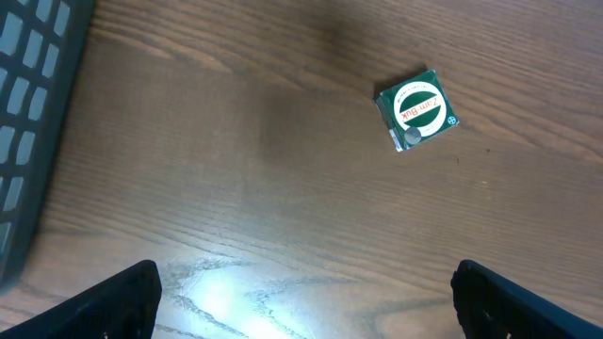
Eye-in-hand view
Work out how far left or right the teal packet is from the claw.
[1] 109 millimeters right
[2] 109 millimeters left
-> 1
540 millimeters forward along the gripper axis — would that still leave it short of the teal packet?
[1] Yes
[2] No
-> 2
